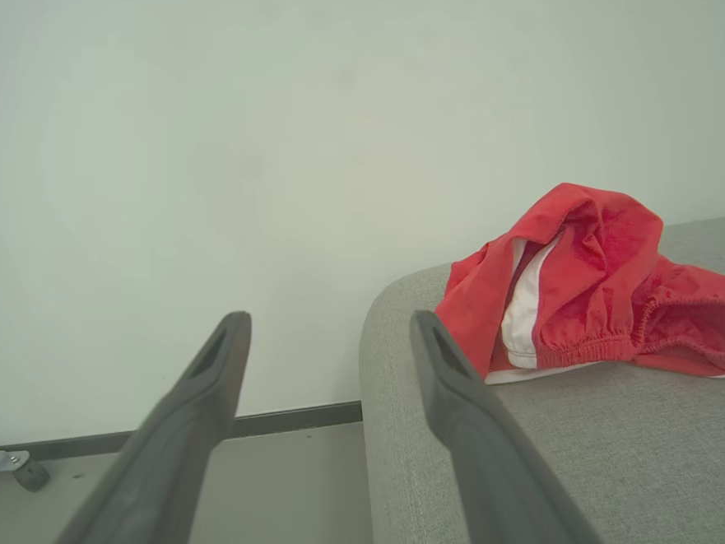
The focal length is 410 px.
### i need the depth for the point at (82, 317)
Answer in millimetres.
618 millimetres

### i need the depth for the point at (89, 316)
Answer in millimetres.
618 millimetres

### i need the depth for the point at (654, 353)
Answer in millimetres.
291 millimetres

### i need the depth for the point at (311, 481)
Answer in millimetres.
645 millimetres

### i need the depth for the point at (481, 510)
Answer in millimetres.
67 millimetres

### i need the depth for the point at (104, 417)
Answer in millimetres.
715 millimetres

